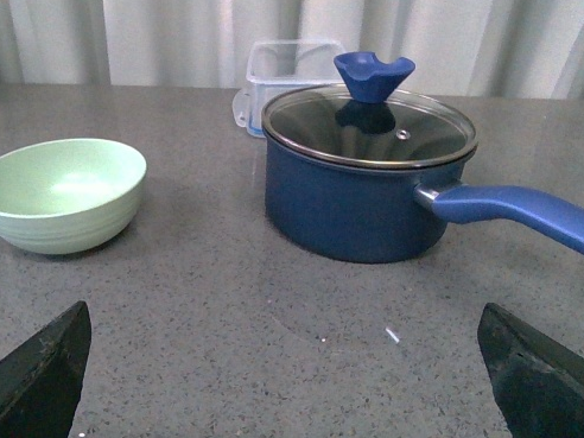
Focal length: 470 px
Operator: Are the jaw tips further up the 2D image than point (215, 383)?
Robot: yes
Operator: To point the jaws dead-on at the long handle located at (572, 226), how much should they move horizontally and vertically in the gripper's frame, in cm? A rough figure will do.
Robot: right by 17, down by 6
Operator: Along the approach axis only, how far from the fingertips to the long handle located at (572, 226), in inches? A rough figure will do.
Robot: 5
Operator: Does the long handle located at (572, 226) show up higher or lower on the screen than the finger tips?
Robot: higher
